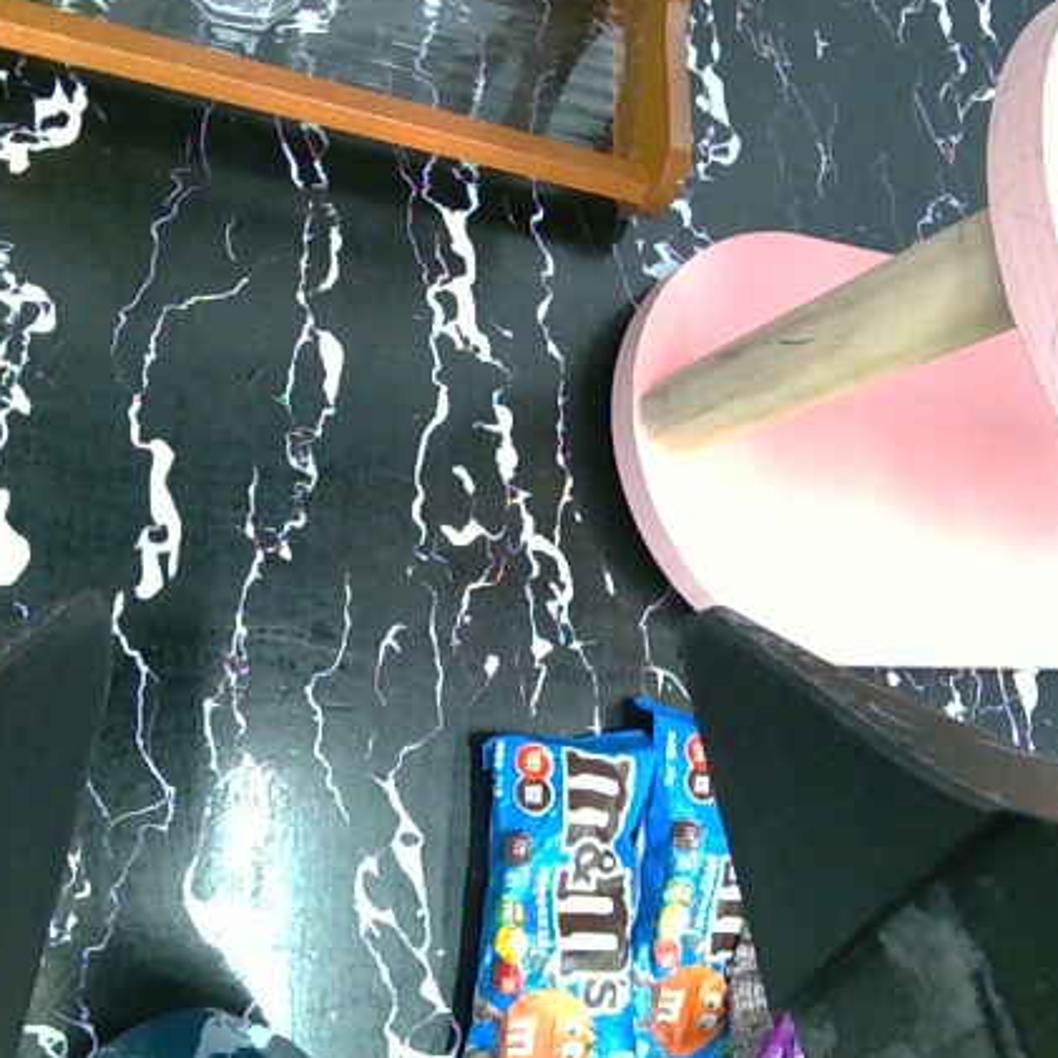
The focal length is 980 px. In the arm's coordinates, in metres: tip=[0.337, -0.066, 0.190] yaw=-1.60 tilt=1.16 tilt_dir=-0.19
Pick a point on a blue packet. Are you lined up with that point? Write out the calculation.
Blue packet: at (554, 1001)
Spot straight below the gripper: (202, 690)
Offset right in the image ~ 0.112 m
Offset up in the image ~ -0.093 m
Image right, in the arm's axes = (cos(yaw), sin(yaw)) = (cos(-1.60), sin(-1.60)) = (-0.029, -1.000)
Image up, in the arm's axes = (-sin(yaw), cos(yaw)) = (1.000, -0.029)
Move = offset right * image right + offset up * image up = 0.112 * (-0.029, -1.000) + (-0.093) * (1.000, -0.029) = (-0.096, -0.109) m
New position = tip + move = (0.337, -0.066) + (-0.096, -0.109) = (0.241, -0.175) m
Distance to move = sqrt((-0.096)**2 + (-0.109)**2) = 0.145 m
Lined up (within 0.02 m)? 0.145 >= 0.02, so no
